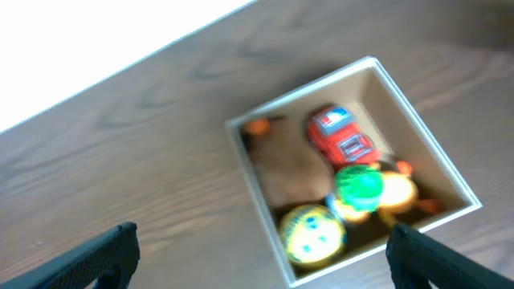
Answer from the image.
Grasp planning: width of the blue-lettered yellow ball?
0.064 metres wide.
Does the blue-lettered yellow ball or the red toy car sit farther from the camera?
It's the red toy car.
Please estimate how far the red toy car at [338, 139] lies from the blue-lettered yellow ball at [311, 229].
That's roughly 0.111 metres.
